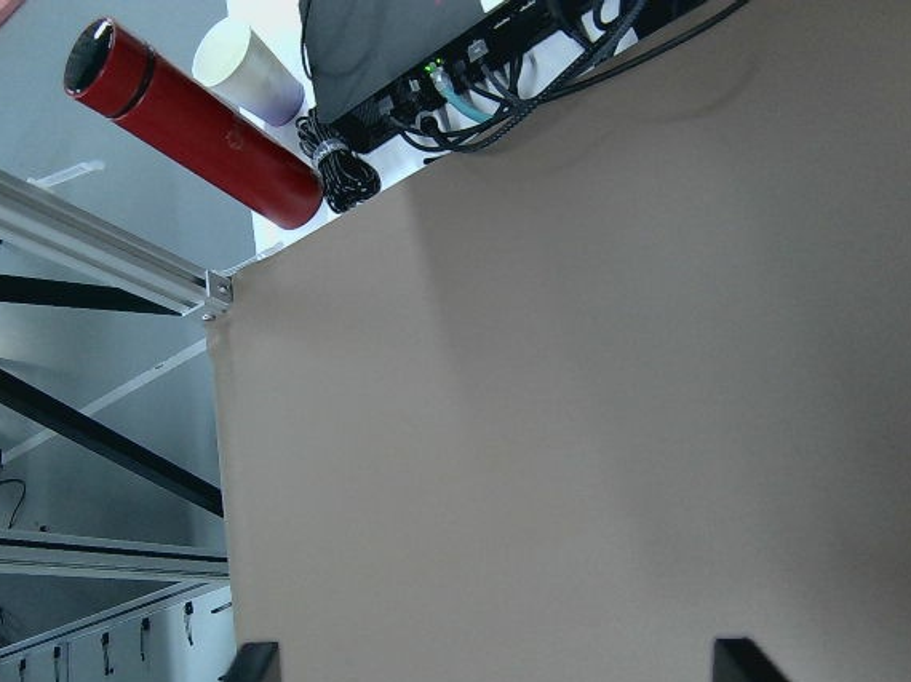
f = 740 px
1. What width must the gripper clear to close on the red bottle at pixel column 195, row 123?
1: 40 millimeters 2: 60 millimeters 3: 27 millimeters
2
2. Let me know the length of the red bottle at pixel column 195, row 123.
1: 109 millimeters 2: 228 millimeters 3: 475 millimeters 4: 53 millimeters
2
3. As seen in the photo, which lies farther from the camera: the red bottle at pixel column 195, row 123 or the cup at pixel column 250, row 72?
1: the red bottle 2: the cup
2
